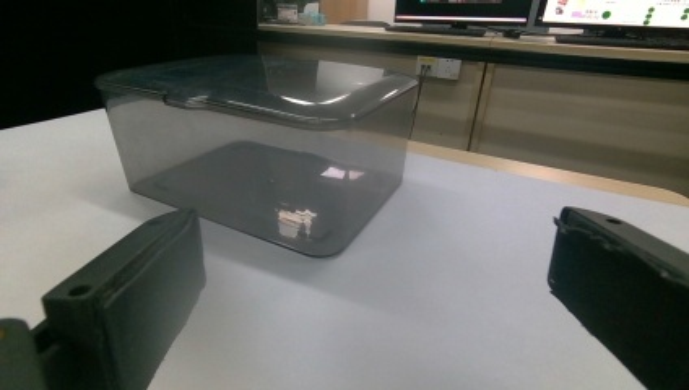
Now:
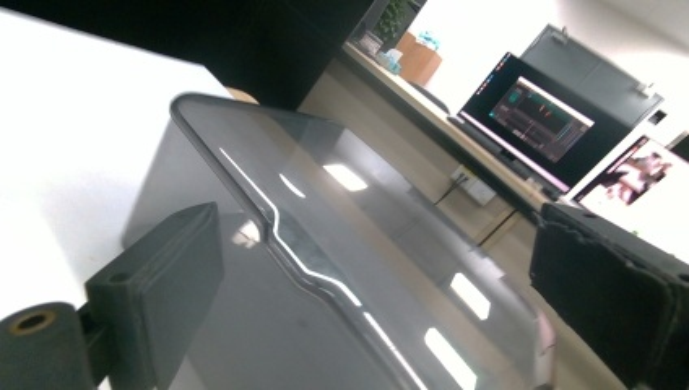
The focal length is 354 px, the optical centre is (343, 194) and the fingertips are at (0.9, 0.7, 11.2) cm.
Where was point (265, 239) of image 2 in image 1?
[166, 102]
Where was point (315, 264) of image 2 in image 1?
[194, 93]
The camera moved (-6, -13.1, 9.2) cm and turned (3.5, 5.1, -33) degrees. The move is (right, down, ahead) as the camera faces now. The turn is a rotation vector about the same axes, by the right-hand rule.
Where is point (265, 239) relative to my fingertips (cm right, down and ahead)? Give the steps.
Match in image 1: (166, 102)
Lens distortion: small
Without the rotation = (166, 102) rotated by (-3.5, -5.1, 33) degrees = (207, 29)
Shift in y = 29 − 239 = -210 px
Pixels from centre = 29 − 194 = -165 px
Depth = (focal length × move down − pixels from centre × move ahead) / shift = (354 × (-13.1) − (-165) × 9.2) / (-210) = (-4637.4 − (-1518)) / (-210) = -3119.4 / (-210) = 14.9 cm
Right of the camera = (x − centre x) × depth / focal length = (265 − 343) × 14.9 / 354 = -3.3 cm
Down from the camera = (y − centre y) × depth / focal length = (239 − 194) × 14.9 / 354 = 1.9 cm
From the fingertips = (right, down, depth) − fingertips = (-3.3, 1.9, 14.9) − (0.9, 0.7, 11.2) = (-4.2, 1.2, 3.7) cm
Between the fingers? no
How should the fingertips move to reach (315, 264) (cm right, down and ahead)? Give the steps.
Match in image 1: (194, 93)
Lens distortion: small
Without the rotation = (194, 93) rotated by (-3.5, -5.1, 33) degrees = (236, 38)
Shift in y = 38 − 264 = -226 px
Pixels from centre = 38 − 194 = -156 px
Depth = (focal length × move down − pixels from centre × move ahead) / shift = (354 × (-13.1) − (-156) × 9.2) / (-226) = (-4637.4 − (-1435.2)) / (-226) = -3202.2 / (-226) = 14.2 cm
Right of the camera = (x − centre x) × depth / focal length = (315 − 343) × 14.2 / 354 = -1.1 cm
Down from the camera = (y − centre y) × depth / focal length = (264 − 194) × 14.2 / 354 = 2.8 cm
From the fingertips = (right, down, depth) − fingertips = (-1.1, 2.8, 14.2) − (0.9, 0.7, 11.2) = (-2.0, 2.1, 3.0) cm
Between the fingers? no
